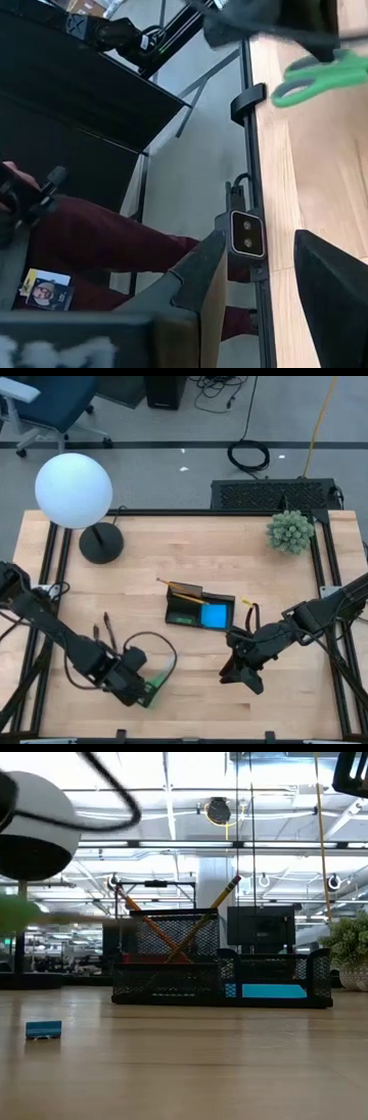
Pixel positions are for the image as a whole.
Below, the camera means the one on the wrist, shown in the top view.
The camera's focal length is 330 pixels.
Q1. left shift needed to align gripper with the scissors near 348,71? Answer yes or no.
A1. No

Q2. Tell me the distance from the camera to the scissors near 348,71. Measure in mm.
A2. About 265 millimeters.

